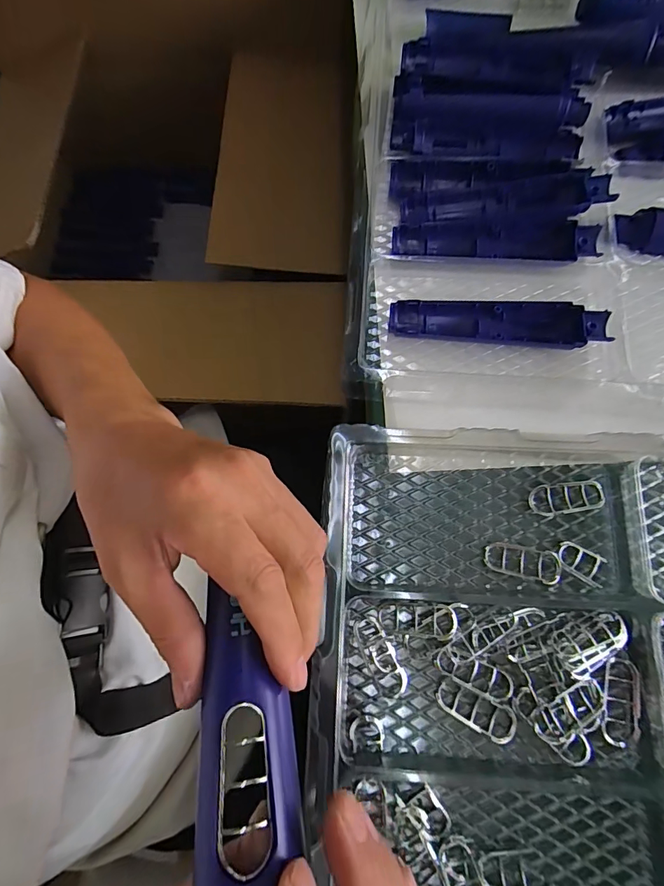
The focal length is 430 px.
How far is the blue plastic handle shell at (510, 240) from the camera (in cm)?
36.3
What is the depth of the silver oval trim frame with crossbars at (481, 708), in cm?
28.1
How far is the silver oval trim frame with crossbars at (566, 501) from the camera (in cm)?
31.0
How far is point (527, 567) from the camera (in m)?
0.298
